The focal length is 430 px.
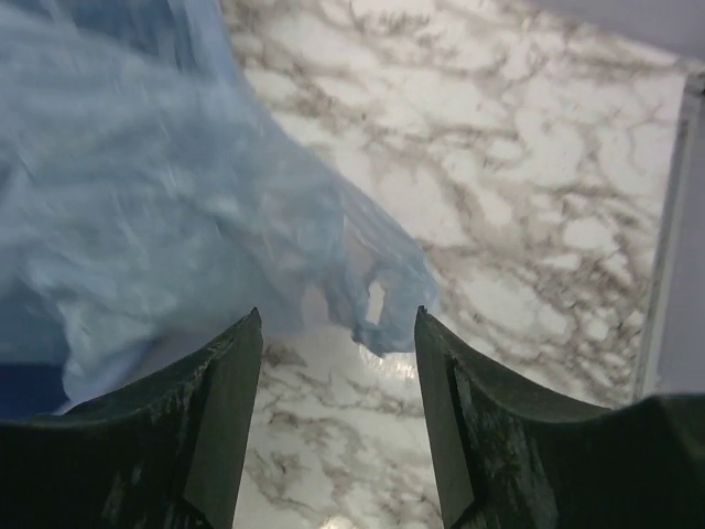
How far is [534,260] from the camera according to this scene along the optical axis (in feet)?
1.432

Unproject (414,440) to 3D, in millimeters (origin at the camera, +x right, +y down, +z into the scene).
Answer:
(53, 154, 383)

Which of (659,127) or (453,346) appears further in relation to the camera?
(659,127)

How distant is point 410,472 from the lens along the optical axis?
0.376m

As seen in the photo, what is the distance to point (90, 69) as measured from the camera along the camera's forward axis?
0.422 ft

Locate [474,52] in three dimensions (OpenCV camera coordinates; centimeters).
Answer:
(14.0, -25.3, 50.6)

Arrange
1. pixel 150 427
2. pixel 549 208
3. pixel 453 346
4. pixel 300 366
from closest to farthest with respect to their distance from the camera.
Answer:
pixel 150 427, pixel 453 346, pixel 300 366, pixel 549 208

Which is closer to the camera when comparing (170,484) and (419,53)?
(170,484)

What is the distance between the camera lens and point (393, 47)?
1.642ft

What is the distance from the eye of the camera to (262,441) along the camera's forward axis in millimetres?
376

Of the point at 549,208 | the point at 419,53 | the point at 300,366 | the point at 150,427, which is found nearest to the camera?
the point at 150,427

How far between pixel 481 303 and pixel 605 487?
390mm

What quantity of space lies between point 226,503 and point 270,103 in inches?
17.20

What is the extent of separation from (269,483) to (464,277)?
0.259 meters

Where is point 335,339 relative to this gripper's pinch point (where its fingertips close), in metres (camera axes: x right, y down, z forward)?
(-0.013, 0.048, 0.255)

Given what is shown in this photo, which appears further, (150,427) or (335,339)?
(335,339)

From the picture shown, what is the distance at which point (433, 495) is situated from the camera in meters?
0.371

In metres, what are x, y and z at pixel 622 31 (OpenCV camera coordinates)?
(0.328, -0.289, 0.524)

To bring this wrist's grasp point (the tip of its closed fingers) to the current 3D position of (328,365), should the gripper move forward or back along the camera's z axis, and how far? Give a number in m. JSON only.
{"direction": "forward", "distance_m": 0.248}

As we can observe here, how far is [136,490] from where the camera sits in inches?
2.58

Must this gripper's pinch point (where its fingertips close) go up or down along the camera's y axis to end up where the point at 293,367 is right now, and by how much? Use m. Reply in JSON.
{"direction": "down", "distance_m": 0.072}

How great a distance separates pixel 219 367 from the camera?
10.4cm

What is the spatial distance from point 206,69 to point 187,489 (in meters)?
0.129

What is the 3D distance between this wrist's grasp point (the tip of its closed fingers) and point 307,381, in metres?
0.259

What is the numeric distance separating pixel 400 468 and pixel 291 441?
0.322ft

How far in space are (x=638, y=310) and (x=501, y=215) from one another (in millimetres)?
164

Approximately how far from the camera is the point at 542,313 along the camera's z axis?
422 mm
